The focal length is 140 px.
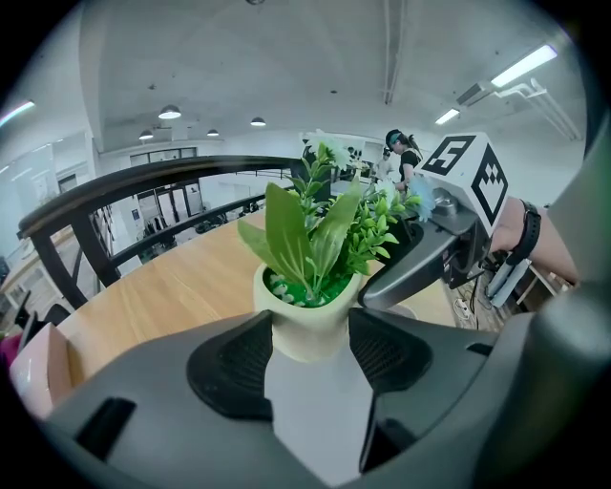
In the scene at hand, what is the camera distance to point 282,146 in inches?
212.82

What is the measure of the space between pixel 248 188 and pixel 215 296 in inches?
314.21

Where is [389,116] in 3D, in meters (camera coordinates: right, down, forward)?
(2.707, -4.193, 3.571)

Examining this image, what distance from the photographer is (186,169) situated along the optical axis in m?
0.382

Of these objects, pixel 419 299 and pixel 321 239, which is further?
pixel 419 299

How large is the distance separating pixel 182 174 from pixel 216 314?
47.8 cm

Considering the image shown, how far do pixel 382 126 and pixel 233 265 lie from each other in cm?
599.0

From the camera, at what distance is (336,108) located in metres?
4.025

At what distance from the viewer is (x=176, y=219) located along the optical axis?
5.963 metres

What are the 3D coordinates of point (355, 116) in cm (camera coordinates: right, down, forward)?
(165.4, -441.4, 399.4)

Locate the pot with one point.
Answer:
(307, 333)

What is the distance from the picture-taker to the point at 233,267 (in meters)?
0.341

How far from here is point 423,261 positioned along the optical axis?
0.297ft

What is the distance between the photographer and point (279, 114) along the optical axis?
14.876 ft

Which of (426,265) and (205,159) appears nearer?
(426,265)

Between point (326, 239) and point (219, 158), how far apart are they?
25.33 inches

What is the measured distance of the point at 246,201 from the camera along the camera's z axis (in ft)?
2.501
